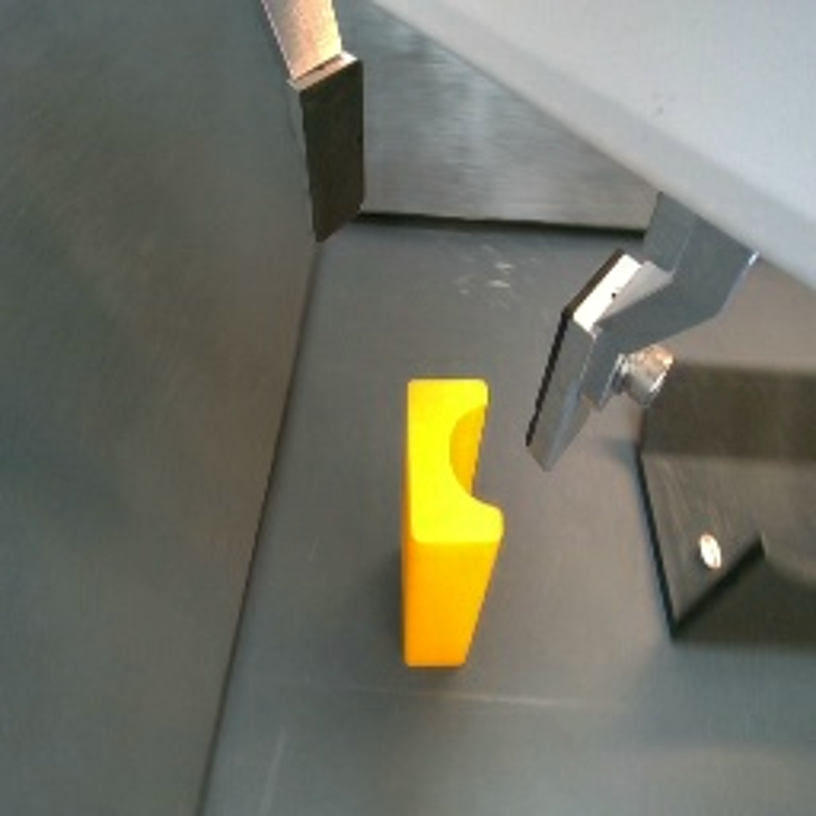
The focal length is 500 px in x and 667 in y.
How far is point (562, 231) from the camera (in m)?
0.373
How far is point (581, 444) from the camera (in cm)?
29.0
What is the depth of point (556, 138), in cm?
35.8
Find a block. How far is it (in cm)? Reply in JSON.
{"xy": [451, 540], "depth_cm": 15.4}
